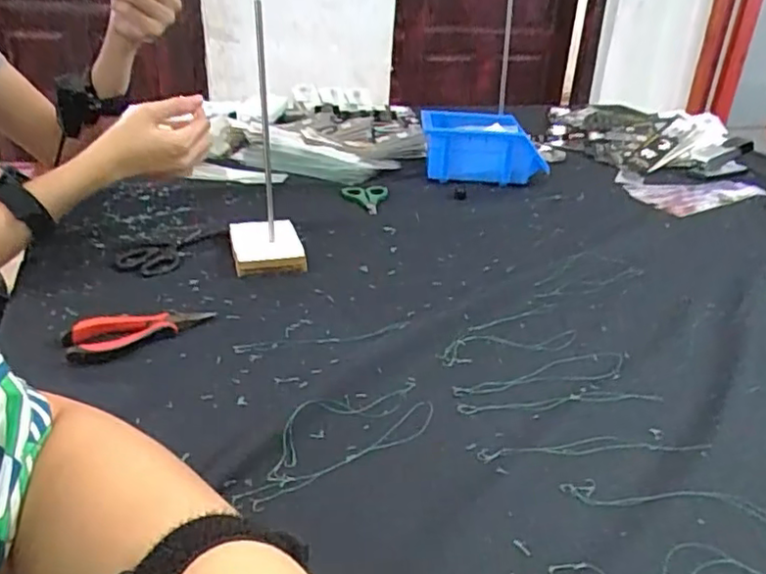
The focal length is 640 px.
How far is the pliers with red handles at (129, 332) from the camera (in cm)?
53.1
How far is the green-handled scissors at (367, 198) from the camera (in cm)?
84.5
